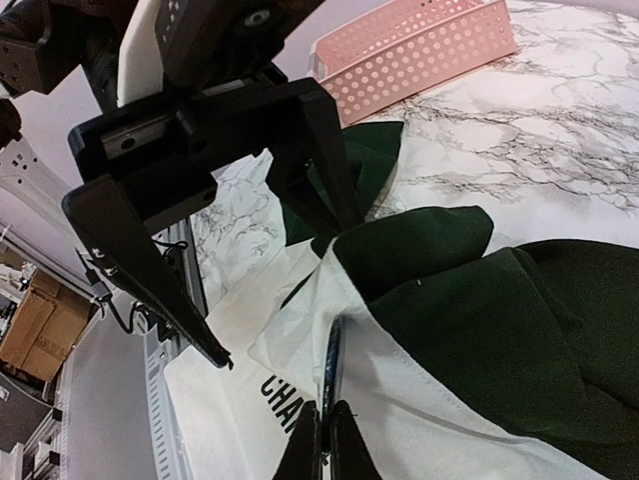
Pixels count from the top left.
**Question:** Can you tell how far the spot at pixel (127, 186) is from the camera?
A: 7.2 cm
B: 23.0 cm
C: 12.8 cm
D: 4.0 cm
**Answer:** C: 12.8 cm

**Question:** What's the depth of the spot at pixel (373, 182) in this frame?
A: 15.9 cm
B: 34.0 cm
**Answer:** B: 34.0 cm

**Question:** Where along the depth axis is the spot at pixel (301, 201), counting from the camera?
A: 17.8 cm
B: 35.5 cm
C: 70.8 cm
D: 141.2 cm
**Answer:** A: 17.8 cm

